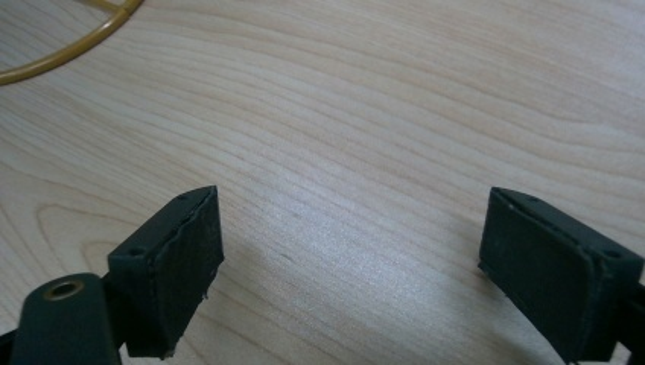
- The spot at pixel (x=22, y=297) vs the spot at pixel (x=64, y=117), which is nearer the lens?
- The spot at pixel (x=22, y=297).
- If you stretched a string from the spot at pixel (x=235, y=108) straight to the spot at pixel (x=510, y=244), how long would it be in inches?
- 4.4 inches.
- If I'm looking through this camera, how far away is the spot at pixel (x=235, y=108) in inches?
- 5.5 inches.
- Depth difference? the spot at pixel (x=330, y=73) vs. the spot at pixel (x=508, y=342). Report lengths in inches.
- 1.8 inches.
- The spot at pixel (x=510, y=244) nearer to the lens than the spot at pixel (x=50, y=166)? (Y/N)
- Y.
